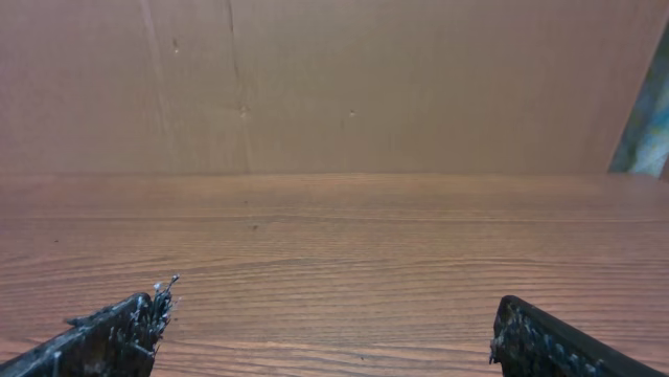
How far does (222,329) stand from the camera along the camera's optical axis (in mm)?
314

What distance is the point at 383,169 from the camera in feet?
2.061

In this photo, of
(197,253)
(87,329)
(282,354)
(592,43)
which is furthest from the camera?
(592,43)

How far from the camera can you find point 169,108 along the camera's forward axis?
59.9cm

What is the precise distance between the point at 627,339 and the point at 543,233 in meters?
0.166

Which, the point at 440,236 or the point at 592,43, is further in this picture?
the point at 592,43

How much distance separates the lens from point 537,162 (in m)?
0.610

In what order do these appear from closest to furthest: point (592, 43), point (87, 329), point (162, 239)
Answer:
point (87, 329) < point (162, 239) < point (592, 43)

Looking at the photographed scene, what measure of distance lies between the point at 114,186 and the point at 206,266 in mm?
326

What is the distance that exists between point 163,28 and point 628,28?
72.6cm

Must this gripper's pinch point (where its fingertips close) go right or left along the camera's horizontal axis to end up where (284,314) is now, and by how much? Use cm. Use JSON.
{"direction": "left", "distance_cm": 4.5}

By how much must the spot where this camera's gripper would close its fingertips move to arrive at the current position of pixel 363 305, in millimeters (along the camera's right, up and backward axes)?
(31, -83, -242)

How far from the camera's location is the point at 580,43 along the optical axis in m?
0.526

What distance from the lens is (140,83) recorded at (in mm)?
583

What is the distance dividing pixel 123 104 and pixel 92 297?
37.8cm

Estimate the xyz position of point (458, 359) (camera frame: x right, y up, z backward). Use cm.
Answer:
(10.5, -14.3, -27.9)

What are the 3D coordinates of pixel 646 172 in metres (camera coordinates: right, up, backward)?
(0.563, 0.026, -0.602)

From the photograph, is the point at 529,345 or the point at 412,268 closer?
the point at 529,345

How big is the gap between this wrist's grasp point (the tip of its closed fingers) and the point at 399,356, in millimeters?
224

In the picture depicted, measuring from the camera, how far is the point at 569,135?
58.7 cm

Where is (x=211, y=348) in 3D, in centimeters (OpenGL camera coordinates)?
(-10.5, -14.1, -29.6)

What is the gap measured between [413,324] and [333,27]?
0.443 m

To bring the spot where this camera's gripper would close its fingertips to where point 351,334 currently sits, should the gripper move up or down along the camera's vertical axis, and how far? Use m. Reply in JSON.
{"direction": "down", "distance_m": 0.098}

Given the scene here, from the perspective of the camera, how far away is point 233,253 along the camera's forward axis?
1.367 feet

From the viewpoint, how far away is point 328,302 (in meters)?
0.342

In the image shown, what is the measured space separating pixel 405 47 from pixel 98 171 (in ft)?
2.009

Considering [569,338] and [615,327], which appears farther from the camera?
[615,327]
